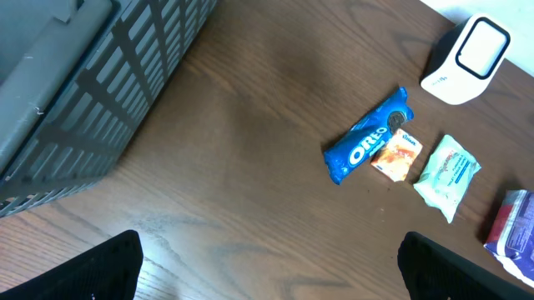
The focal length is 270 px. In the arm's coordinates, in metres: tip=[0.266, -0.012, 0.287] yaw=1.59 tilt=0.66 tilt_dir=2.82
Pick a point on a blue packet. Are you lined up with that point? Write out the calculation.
Blue packet: pixel (370, 133)
Where the gripper would land if it went straight down: (214, 206)
Offset right in the picture: about 0.226 m
Offset up in the picture: about 0.110 m
Picture right, in the arm's axes = (cos(yaw), sin(yaw)) = (cos(1.59), sin(1.59)) = (-0.019, 1.000)
Picture up, in the arm's axes = (-sin(yaw), cos(yaw)) = (-1.000, -0.019)
Move = offset right * picture right + offset up * picture up = 0.226 * (-0.019, 1.000) + 0.110 * (-1.000, -0.019) = (-0.114, 0.224) m
Target = tip + move = (0.266, -0.012) + (-0.114, 0.224) = (0.152, 0.212) m
Length of the move = sqrt((-0.114)^2 + 0.224^2) = 0.251 m
Lined up (within 0.02 m)? 0.251 >= 0.02, so no
